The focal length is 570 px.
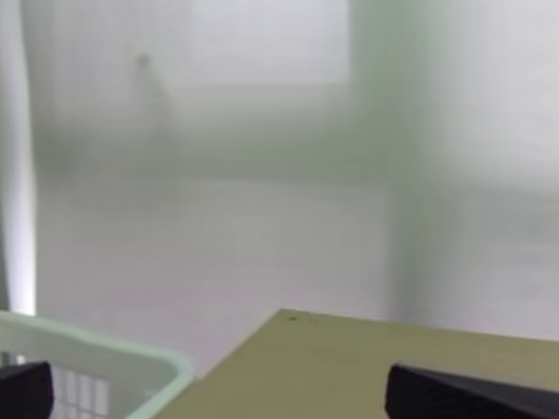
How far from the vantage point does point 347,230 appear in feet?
2.05

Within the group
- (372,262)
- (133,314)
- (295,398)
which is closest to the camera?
(295,398)

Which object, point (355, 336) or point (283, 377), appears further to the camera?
point (355, 336)

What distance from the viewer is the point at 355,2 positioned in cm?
58.3

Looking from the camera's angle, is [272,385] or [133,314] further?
[133,314]

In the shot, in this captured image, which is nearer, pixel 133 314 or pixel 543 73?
pixel 543 73

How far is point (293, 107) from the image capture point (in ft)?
2.04

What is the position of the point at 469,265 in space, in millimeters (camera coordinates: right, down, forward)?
(206, 58, 589)

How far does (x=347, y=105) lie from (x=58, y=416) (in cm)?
45.4

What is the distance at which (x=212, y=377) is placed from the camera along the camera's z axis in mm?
445

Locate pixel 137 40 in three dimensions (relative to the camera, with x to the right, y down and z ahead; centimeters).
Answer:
(-17.2, -21.1, 66.3)

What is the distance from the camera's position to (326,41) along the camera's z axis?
600mm

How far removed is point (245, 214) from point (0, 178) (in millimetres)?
382

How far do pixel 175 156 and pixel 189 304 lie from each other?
18.5 centimetres

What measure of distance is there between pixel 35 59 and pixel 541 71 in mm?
637

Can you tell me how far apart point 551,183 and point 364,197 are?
0.21 metres

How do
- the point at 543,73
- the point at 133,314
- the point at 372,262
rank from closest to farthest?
the point at 543,73, the point at 372,262, the point at 133,314

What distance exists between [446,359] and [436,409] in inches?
16.55

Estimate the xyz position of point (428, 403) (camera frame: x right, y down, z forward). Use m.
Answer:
(0.027, 0.033, 0.093)

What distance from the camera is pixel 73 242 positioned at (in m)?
0.74

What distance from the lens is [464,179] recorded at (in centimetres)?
57.8

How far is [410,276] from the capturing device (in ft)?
2.01

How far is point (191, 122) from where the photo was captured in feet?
2.16
